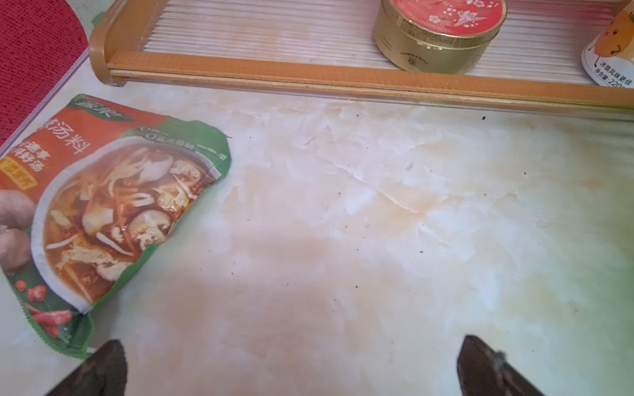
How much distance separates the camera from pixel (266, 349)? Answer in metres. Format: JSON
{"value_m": 0.159}
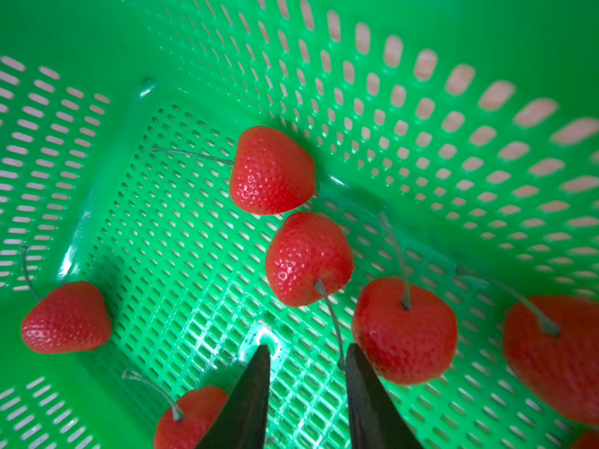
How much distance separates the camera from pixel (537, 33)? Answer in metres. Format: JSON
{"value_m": 0.042}
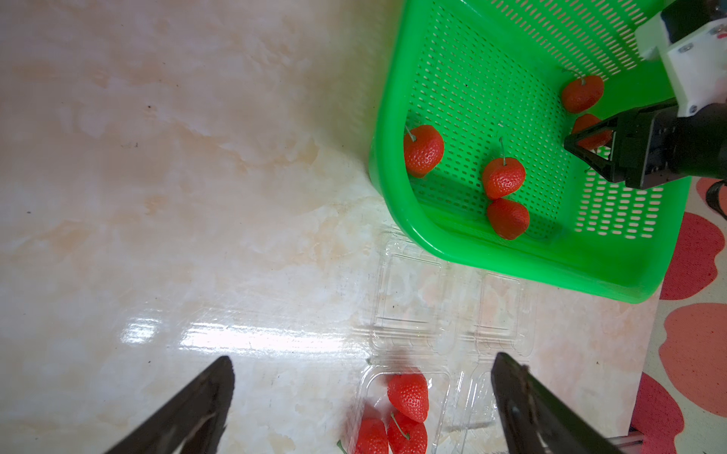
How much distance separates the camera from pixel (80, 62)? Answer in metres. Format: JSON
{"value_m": 0.153}
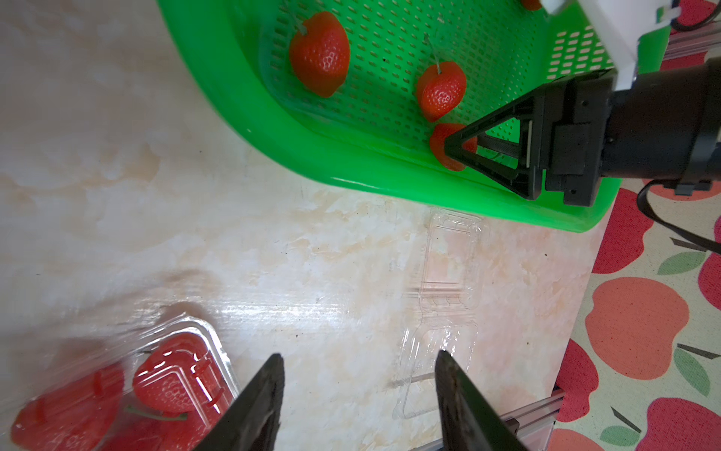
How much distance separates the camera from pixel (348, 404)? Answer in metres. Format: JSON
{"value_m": 0.263}
